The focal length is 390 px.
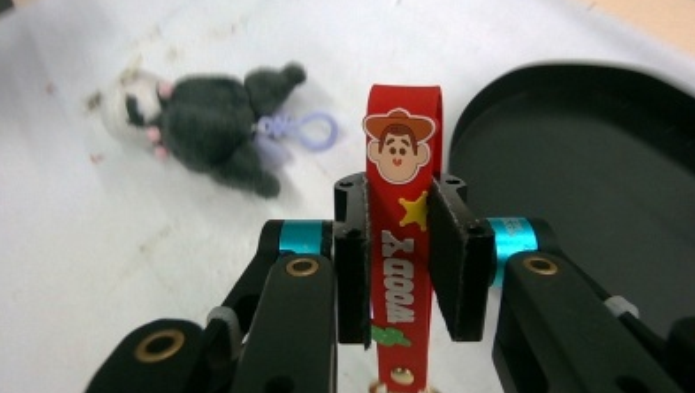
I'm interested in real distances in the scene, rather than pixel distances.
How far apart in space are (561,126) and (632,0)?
0.136m

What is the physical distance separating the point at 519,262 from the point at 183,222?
0.783 ft

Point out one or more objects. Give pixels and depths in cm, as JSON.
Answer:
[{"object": "red cowboy keychain strap", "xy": [402, 245], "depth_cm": 11.1}]

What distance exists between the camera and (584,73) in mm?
233

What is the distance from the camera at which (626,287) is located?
204mm

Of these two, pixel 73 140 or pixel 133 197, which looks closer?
pixel 133 197

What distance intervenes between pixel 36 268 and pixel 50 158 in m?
0.089

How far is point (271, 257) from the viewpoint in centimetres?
8.1

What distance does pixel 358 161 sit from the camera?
0.261 m

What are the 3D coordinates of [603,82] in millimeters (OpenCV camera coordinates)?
(161, -71, 234)

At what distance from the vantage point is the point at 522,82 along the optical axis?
246mm

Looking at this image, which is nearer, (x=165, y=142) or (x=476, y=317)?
(x=476, y=317)

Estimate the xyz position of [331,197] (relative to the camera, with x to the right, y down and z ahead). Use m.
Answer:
(-0.010, 0.001, 0.252)

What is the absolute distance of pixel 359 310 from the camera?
0.079 m

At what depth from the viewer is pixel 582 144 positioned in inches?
9.47

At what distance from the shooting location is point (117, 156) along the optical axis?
292 millimetres

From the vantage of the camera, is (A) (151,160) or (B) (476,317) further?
(A) (151,160)

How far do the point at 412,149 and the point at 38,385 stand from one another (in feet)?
0.881
